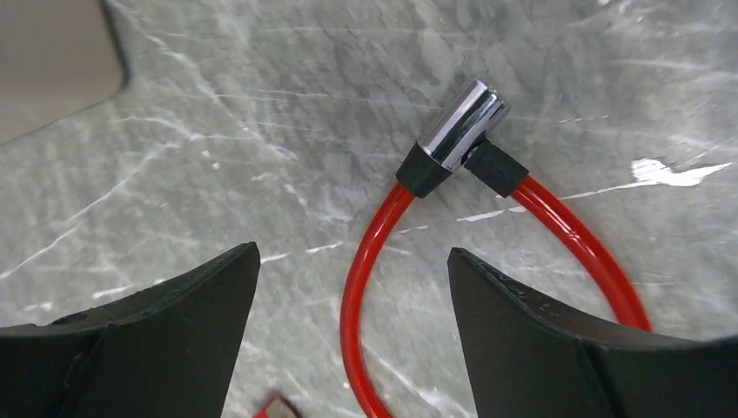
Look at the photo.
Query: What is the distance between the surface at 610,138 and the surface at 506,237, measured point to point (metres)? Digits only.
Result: 0.066
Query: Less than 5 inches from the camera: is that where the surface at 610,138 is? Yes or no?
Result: no
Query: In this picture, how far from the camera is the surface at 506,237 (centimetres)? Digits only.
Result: 19.8
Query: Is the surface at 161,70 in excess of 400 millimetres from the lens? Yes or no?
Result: no
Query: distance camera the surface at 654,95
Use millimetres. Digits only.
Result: 162
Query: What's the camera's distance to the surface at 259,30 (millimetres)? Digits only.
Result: 212
